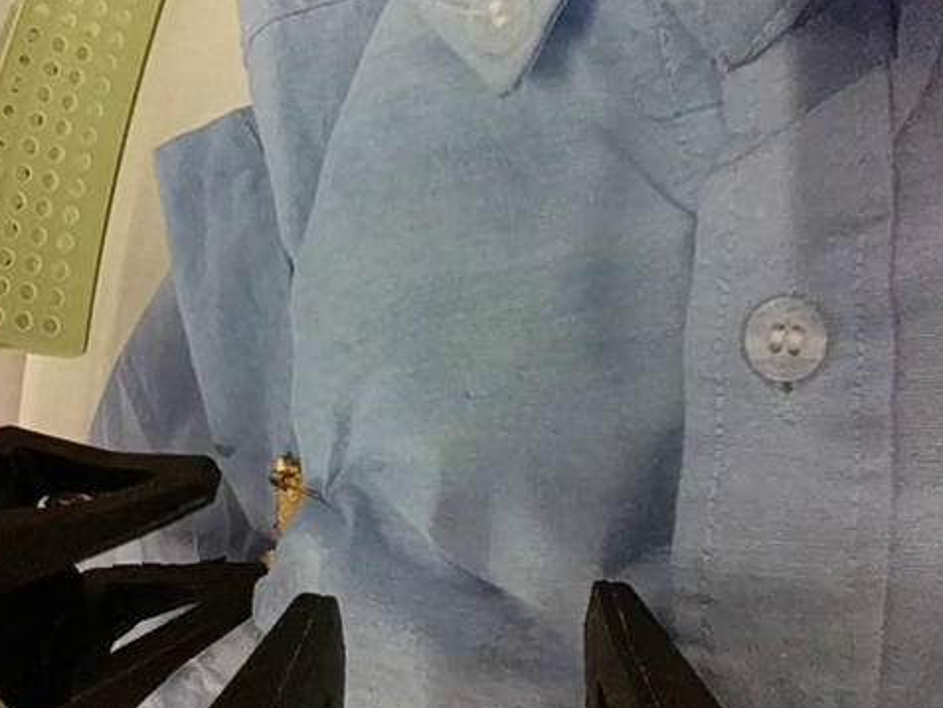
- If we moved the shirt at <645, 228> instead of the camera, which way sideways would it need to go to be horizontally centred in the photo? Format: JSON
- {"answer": "left"}
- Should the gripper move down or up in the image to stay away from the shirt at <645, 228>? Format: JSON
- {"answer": "down"}
